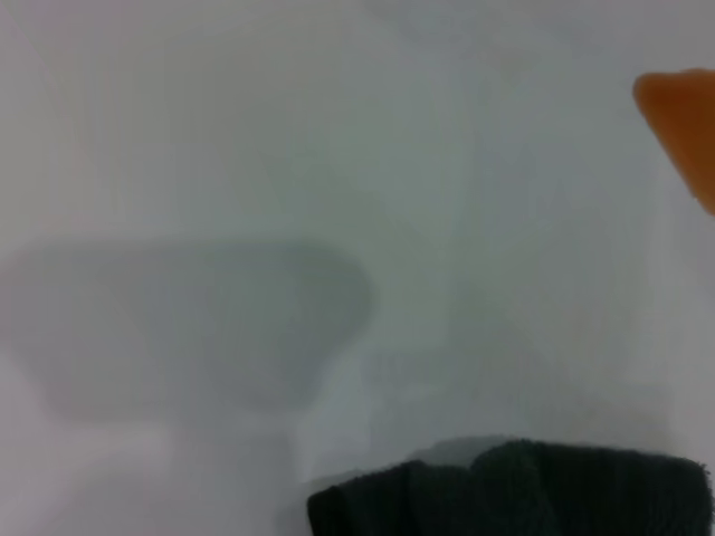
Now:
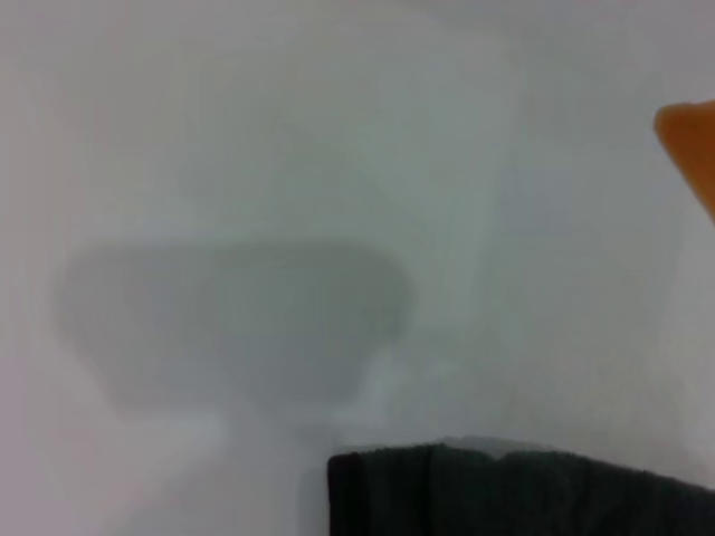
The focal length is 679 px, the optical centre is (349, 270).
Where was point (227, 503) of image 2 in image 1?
[197, 449]
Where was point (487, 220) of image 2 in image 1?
[468, 176]
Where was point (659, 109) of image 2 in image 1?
[638, 78]
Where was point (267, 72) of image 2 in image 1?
[250, 16]
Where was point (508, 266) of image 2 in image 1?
[488, 222]
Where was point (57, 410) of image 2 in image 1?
[19, 350]
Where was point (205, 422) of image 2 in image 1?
[176, 367]
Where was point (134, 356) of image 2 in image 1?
[103, 298]
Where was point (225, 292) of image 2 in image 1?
[200, 236]
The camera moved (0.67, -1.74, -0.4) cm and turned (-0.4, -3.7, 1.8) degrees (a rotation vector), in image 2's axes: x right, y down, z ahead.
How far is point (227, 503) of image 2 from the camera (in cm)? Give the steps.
Same point in image 1: (197, 449)
Lens distortion: small
With the camera's turn undone = (197, 449) rotated by (0.4, 3.7, -1.8) degrees = (248, 446)
Parallax in y = 446 - 503 = -57 px
Pixels from centre = 446 - 270 = 176 px
Depth = (focal length * move down - pixels from centre * move ahead) / parallax = (679 * (-1.74) - 176 * (-0.4)) / (-57) = (-1181.46 - (-70.4)) / (-57) = -1111.06 / (-57) = 19.5 cm
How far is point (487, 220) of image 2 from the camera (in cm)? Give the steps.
Same point in image 1: (468, 176)
Lens distortion: small
With the camera's turn undone = (468, 176) rotated by (0.4, 3.7, -1.8) degrees = (511, 165)
Parallax in y = 165 - 220 = -55 px
Pixels from centre = 165 - 270 = -105 px
Depth = (focal length * move down - pixels from centre * move ahead) / parallax = (679 * (-1.74) - (-105) * (-0.4)) / (-55) = (-1181.46 - 42) / (-55) = -1223.46 / (-55) = 22.2 cm
